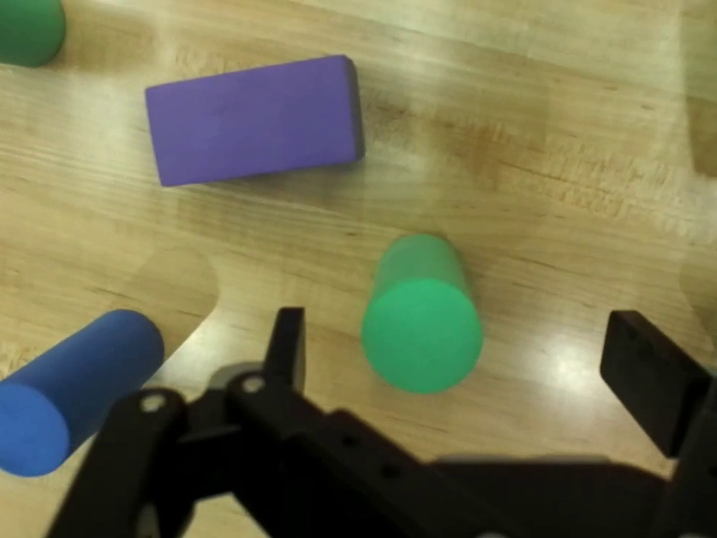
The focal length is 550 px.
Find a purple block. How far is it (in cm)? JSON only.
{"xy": [258, 123], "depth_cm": 19.7}
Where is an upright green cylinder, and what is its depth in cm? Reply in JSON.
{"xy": [422, 337], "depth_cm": 17.1}
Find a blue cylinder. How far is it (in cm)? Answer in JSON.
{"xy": [94, 373], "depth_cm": 21.9}
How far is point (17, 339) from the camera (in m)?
0.28
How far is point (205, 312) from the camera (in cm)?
26.5
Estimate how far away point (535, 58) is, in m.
0.22
